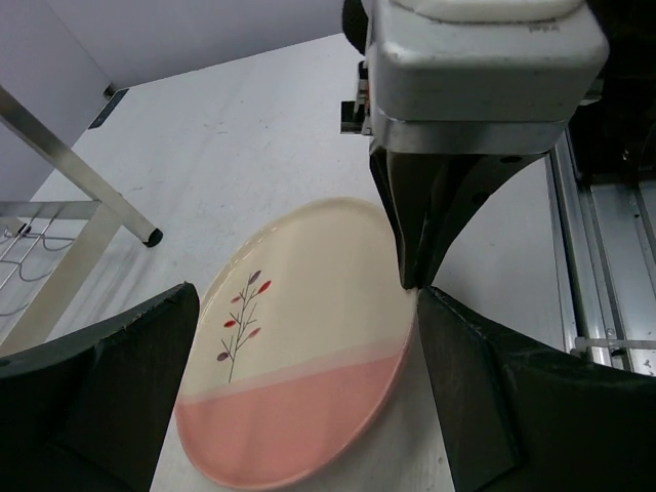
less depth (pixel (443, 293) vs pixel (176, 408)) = pixel (443, 293)
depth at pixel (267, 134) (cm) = 49.2
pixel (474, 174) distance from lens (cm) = 15.5
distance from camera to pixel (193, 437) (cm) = 27.5
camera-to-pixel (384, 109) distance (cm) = 7.9
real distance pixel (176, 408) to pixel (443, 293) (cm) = 24.5
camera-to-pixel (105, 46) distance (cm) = 73.4
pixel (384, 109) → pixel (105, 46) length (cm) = 84.7
